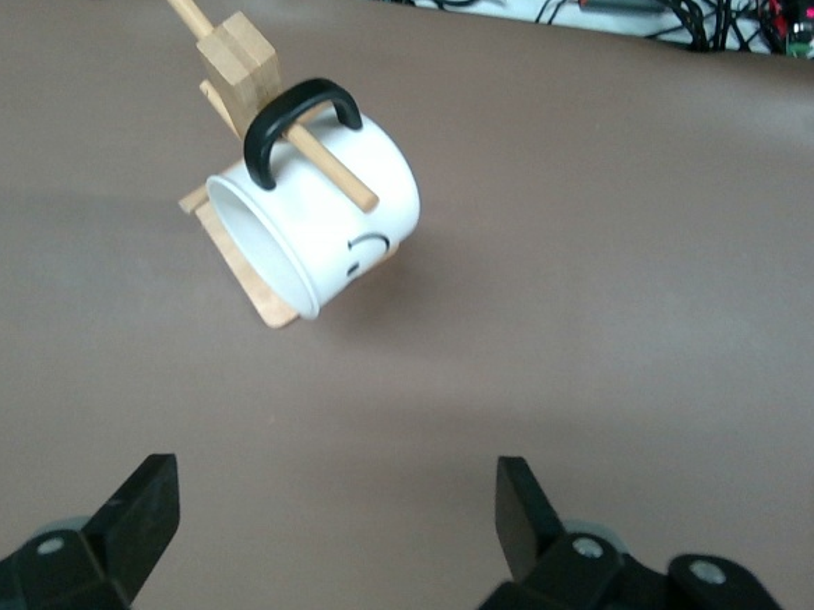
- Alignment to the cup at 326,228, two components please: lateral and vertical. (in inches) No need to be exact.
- You'd go 0 inches left and 3 inches up.
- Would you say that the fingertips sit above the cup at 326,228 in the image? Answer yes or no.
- No.
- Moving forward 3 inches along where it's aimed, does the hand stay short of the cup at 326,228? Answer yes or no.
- Yes.
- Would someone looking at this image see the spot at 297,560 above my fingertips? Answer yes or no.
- No.
